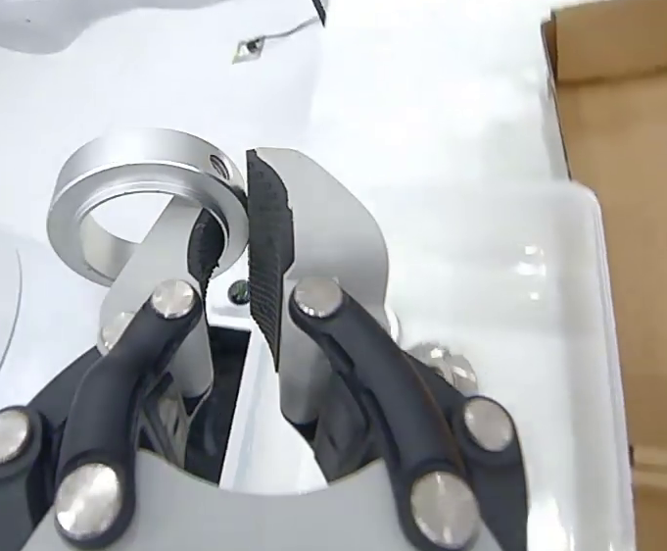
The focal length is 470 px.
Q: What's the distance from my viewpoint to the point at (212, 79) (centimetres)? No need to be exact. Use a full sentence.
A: In camera coordinates, the point at (212, 79) has a depth of 167 centimetres.
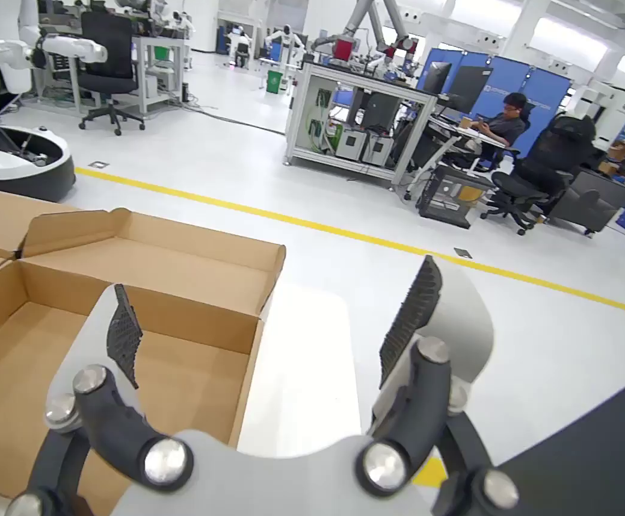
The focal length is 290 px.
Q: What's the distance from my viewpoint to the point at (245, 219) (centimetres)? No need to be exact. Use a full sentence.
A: In camera coordinates, the point at (245, 219) has a depth of 196 centimetres.
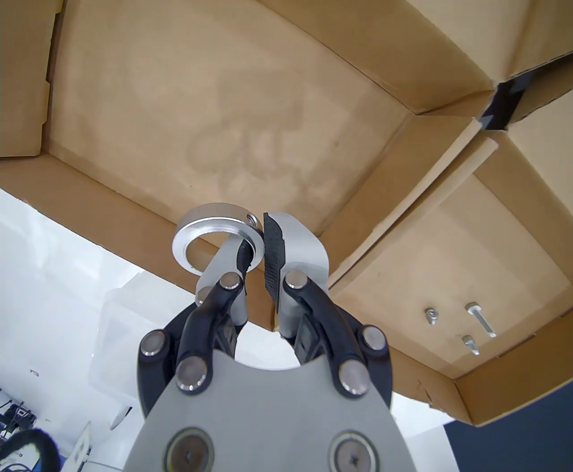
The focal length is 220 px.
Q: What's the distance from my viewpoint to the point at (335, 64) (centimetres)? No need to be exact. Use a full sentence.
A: In camera coordinates, the point at (335, 64) has a depth of 15 centimetres.
